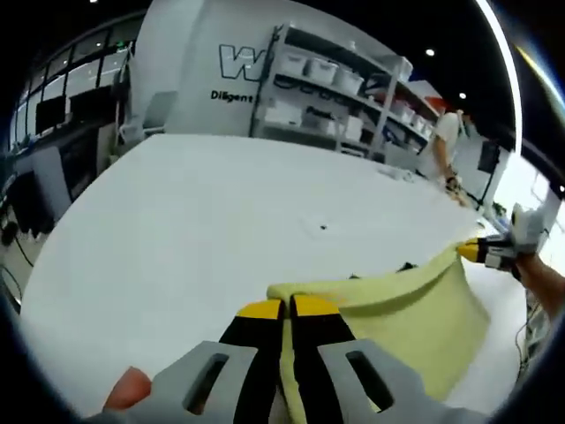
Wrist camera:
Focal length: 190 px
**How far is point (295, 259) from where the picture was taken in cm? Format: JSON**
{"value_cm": 23}

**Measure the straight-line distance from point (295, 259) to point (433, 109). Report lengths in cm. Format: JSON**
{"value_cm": 349}

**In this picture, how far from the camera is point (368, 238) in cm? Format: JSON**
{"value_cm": 30}

